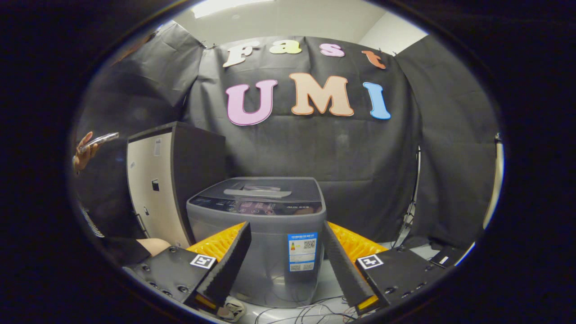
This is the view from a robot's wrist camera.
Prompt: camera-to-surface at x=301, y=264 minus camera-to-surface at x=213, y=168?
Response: -8.9 inches

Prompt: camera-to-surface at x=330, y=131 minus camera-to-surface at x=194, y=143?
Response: 13.1 inches

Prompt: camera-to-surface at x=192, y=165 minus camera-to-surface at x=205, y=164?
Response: -3.1 inches

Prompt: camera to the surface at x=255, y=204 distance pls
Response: 13.1 inches

